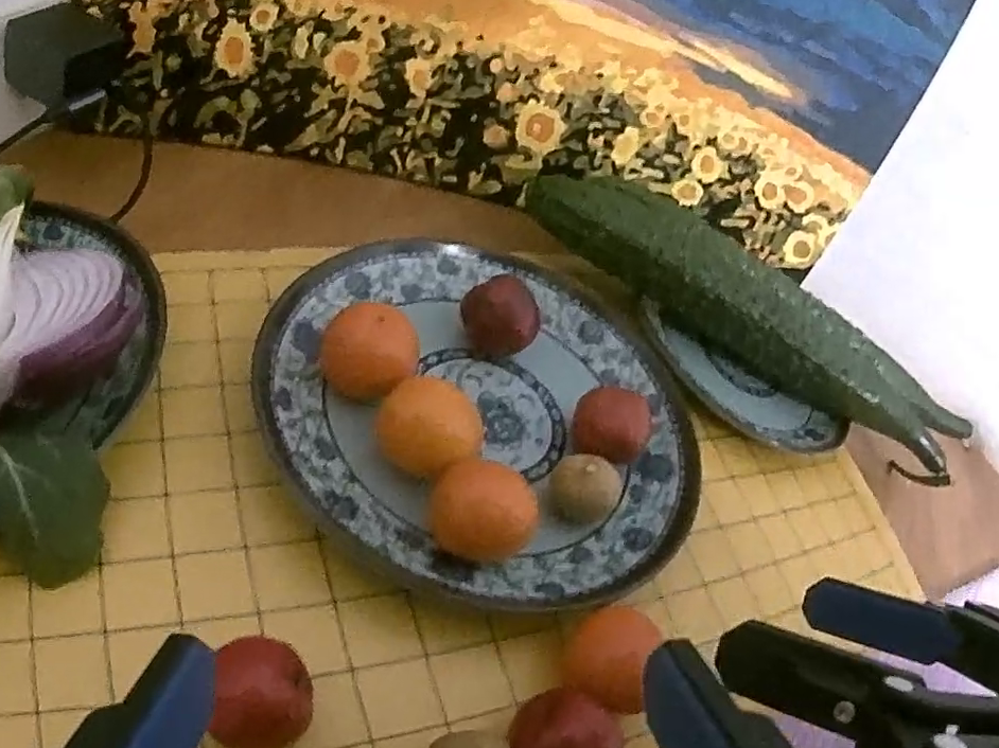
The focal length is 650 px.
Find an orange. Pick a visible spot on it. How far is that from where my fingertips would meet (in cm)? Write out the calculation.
Where the fingertips would meet: pixel (423, 639), depth ≈ 13.1 cm
Orange: pixel (426, 424), depth ≈ 20.2 cm
Ahead = object depth - fingertip depth = 20.2 - 13.1 = 7.1 cm
Right of the fingertips ≈ 0.1 cm
Down from the fingertips ≈ -4.9 cm
Distance = sqrt(ahead^2 + right^2 + down^2) = sqrt(7.1^2 + 0.1^2 + (-4.9)^2) = 8.6 cm
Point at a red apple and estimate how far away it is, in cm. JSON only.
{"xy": [261, 711], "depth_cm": 14.6}
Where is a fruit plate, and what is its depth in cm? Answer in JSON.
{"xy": [320, 439], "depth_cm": 21.8}
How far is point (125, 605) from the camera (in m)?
0.176
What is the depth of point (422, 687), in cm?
18.6
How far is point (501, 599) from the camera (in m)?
0.191
